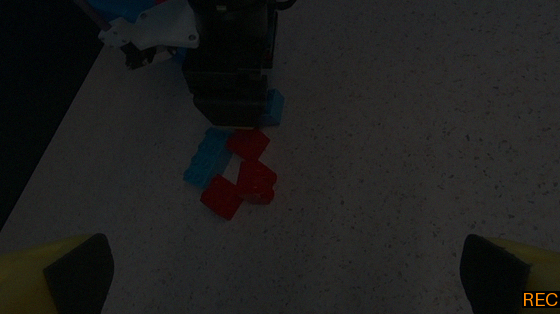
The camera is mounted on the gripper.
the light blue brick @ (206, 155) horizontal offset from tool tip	Left 82 mm
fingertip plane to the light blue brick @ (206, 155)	253 mm
